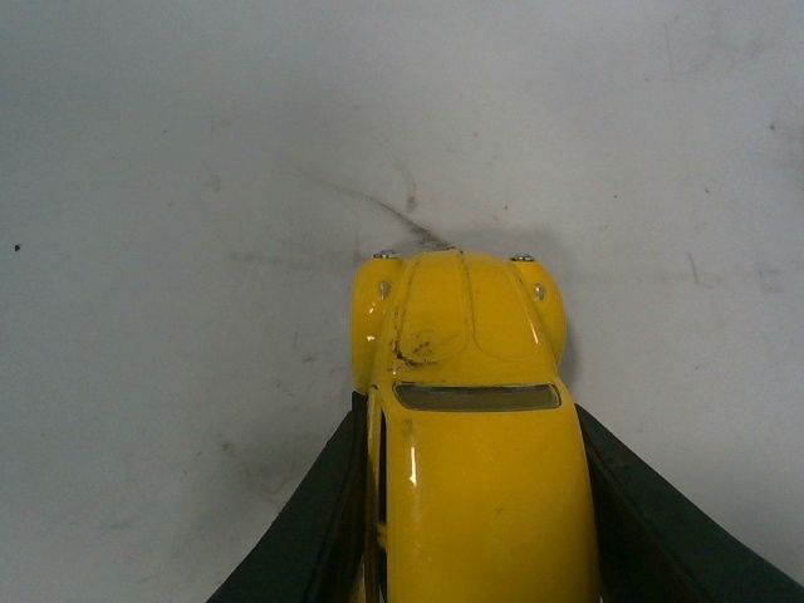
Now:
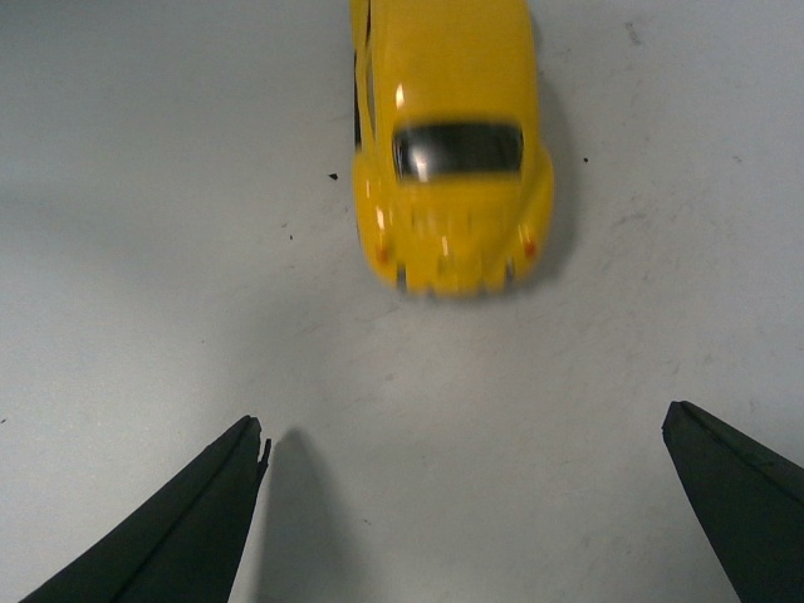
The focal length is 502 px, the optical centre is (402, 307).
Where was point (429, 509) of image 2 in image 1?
out of view
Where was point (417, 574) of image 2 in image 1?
out of view
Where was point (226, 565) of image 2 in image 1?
on the gripper
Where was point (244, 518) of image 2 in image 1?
on the gripper
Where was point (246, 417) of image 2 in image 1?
on the gripper
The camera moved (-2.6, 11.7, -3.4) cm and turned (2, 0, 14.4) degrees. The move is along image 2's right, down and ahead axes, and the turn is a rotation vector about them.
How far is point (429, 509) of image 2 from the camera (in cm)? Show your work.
Match in image 1: out of view, so can't triangulate
Depth by eye ≈ 10.9 cm
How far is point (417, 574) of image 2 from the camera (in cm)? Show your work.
Match in image 1: out of view, so can't triangulate
Depth by eye ≈ 10.5 cm
